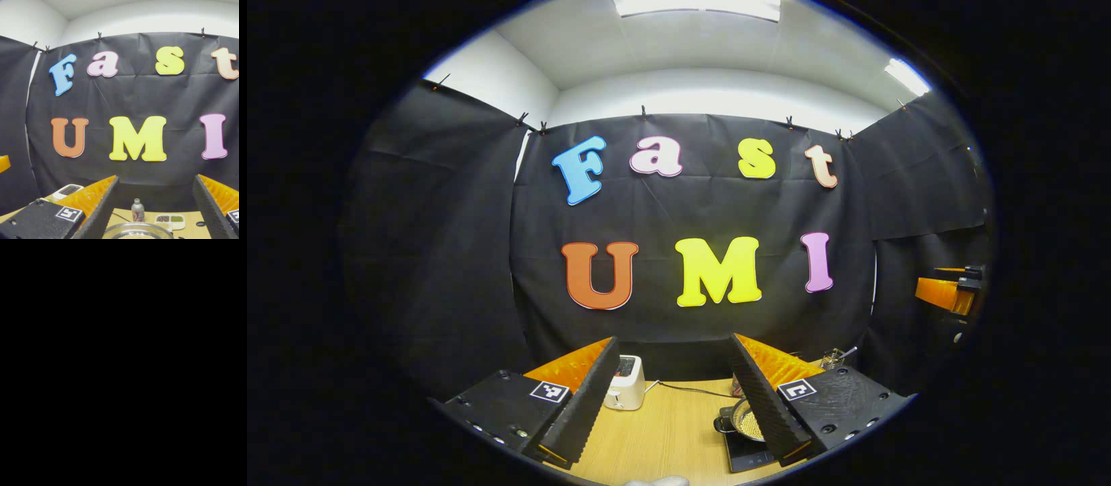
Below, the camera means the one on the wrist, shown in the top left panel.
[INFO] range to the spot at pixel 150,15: 46 in
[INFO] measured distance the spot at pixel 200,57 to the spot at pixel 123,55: 23 in
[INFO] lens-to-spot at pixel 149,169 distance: 32 in
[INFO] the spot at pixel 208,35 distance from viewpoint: 35 in
